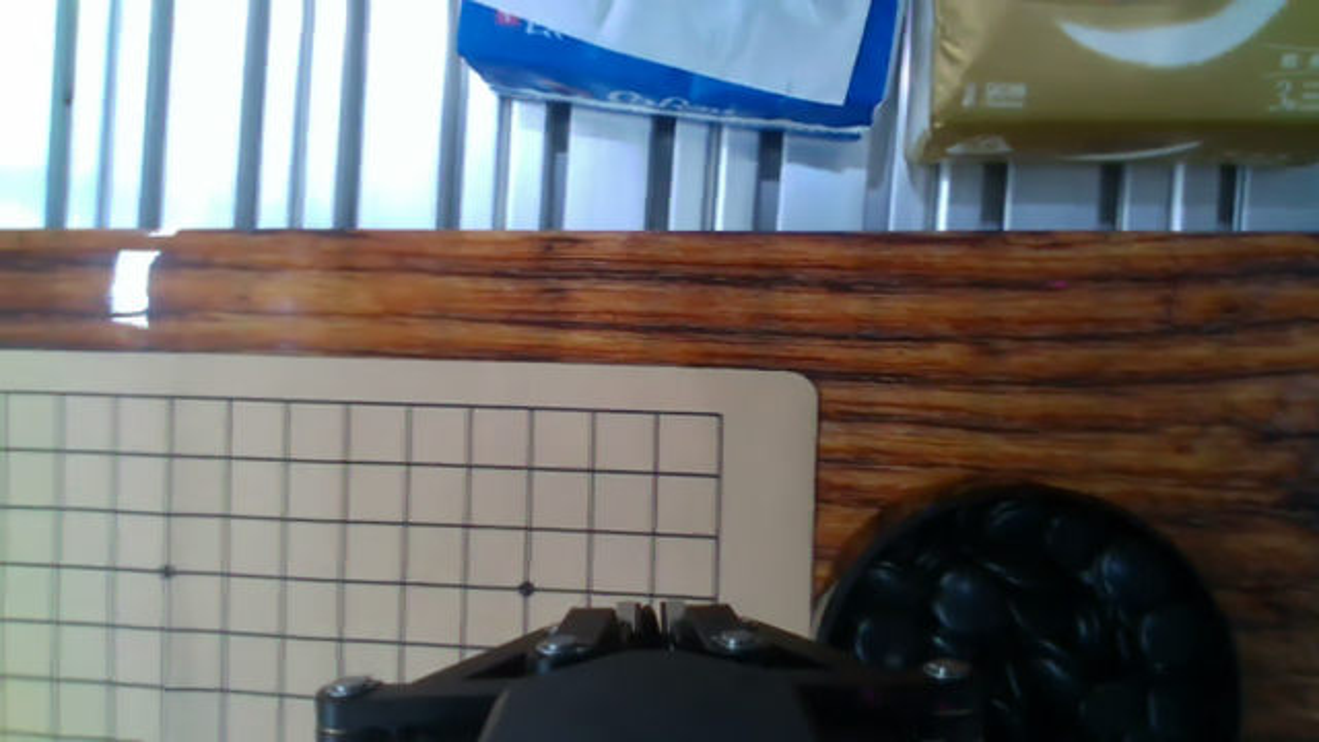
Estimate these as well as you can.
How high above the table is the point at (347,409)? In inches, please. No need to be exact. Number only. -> 0
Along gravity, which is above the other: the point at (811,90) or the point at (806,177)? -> point at (811,90)
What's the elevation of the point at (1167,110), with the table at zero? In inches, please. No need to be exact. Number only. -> 2
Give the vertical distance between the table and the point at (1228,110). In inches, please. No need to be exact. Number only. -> 2
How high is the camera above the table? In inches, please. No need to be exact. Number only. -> 14
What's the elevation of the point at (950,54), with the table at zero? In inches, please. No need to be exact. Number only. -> 2
